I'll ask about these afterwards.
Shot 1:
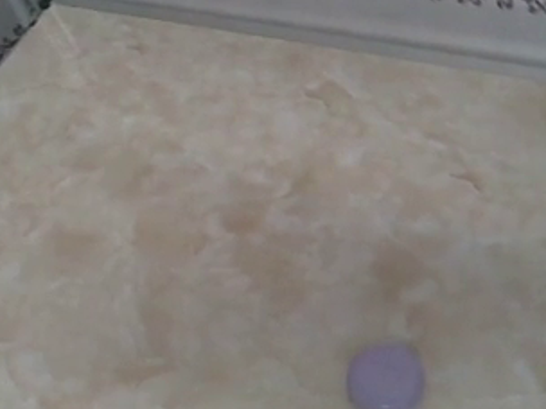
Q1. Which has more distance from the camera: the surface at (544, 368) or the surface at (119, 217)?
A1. The surface at (119, 217).

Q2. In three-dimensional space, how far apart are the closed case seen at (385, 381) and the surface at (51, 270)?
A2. 0.294 m.

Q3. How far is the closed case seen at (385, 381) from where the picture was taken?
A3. 0.446 m.

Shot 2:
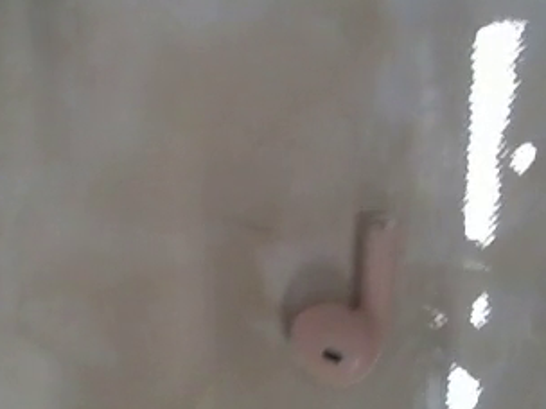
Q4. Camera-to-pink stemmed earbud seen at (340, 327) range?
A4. 0.131 m.

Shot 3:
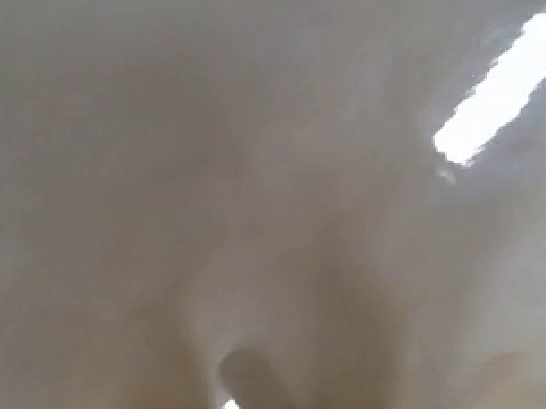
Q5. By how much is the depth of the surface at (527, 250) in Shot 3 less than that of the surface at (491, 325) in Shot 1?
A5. 0.393 m.

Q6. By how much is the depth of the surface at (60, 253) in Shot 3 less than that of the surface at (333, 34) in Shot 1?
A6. 0.612 m.

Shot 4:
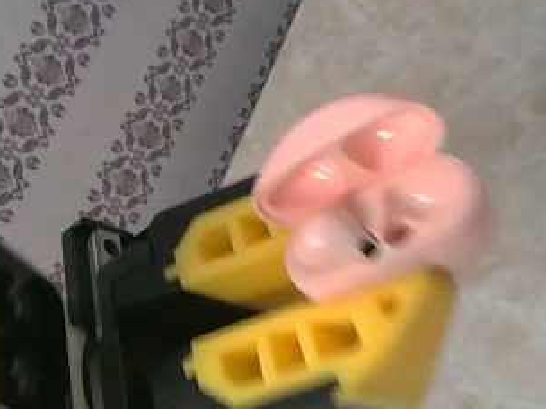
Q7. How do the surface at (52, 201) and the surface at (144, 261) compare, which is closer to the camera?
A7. The surface at (144, 261).

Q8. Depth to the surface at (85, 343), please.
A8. 0.194 m.

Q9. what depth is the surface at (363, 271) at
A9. 0.161 m.

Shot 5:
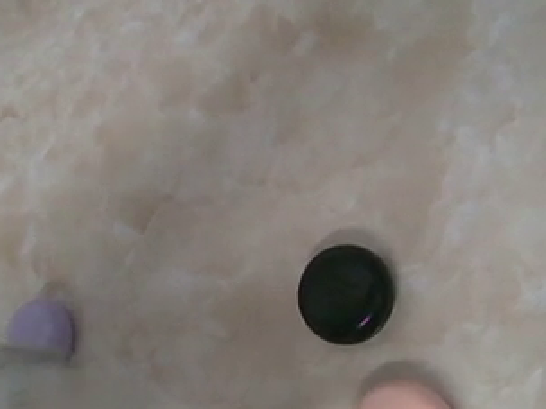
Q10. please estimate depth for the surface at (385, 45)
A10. 0.376 m.

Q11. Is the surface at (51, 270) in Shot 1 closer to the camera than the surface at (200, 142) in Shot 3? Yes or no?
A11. No.

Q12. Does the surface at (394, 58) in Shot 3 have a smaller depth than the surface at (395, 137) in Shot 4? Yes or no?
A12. Yes.

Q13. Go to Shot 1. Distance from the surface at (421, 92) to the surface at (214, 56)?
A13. 0.207 m.

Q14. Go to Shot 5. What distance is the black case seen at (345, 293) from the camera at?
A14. 0.337 m.

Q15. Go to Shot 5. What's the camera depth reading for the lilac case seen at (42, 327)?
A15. 0.442 m.

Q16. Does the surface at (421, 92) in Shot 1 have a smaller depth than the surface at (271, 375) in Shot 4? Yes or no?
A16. No.

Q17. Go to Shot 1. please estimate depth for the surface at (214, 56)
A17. 0.697 m.

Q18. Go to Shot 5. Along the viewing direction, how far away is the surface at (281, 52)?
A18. 0.412 m.

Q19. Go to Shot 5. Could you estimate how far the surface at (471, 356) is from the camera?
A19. 0.320 m.

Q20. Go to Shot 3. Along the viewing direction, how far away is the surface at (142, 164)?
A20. 0.074 m.

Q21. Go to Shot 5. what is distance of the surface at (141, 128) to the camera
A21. 0.458 m.

